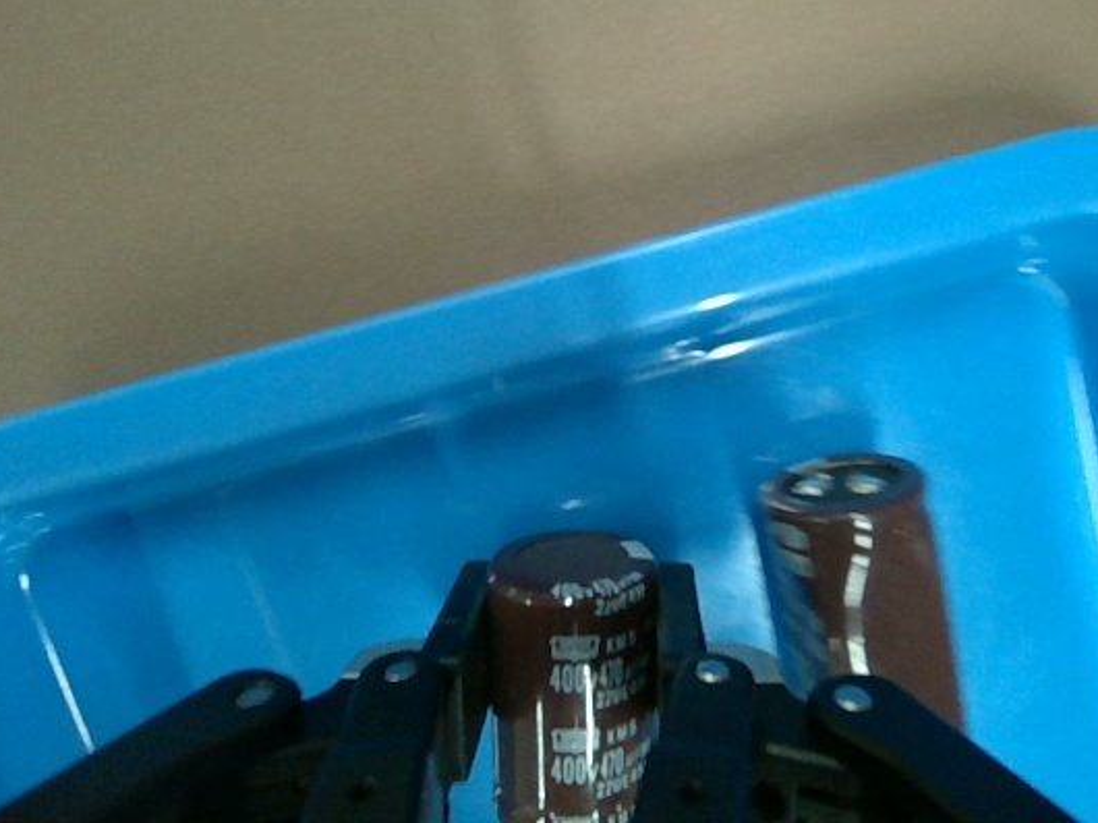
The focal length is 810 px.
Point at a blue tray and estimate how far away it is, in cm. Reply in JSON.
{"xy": [1041, 320], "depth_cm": 15.9}
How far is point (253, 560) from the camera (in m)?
0.159
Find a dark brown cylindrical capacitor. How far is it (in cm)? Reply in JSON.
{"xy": [848, 517], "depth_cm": 13.6}
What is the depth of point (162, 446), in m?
0.126
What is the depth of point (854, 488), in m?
0.145
